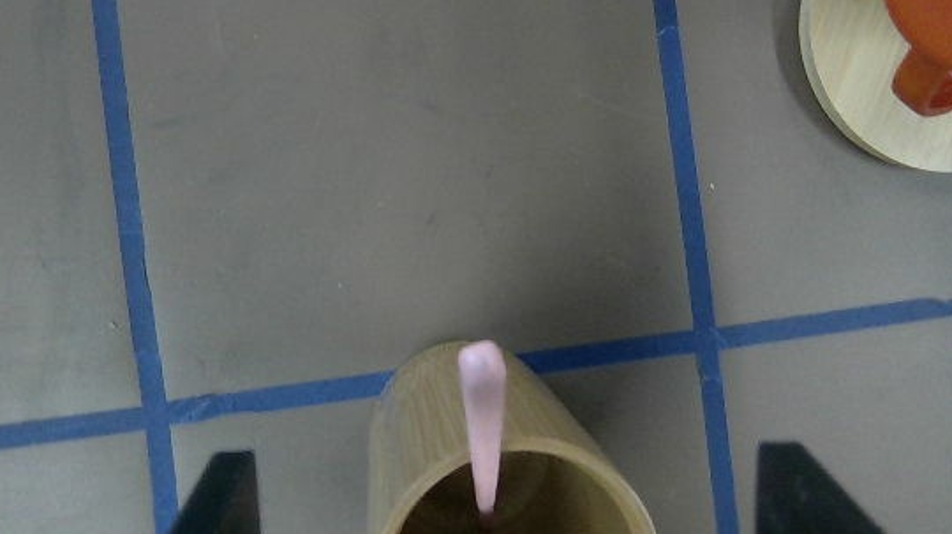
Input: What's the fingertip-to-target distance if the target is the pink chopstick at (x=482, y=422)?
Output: 0.010 m
